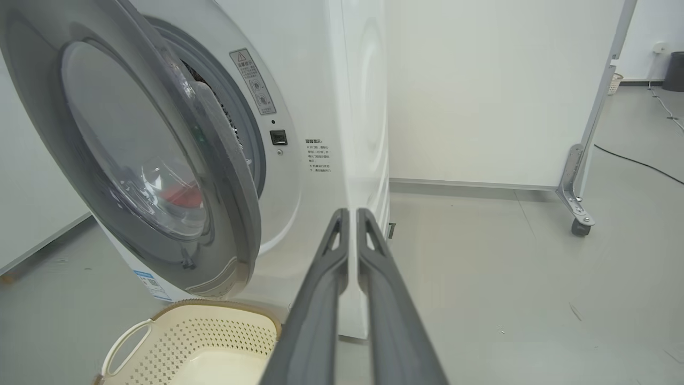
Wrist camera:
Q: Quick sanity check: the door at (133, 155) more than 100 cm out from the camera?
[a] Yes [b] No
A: [b] No
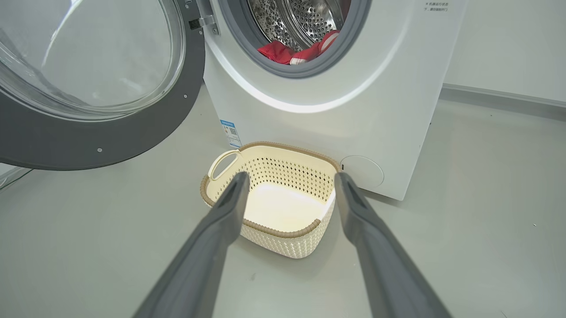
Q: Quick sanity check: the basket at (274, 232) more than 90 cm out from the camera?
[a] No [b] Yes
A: [a] No
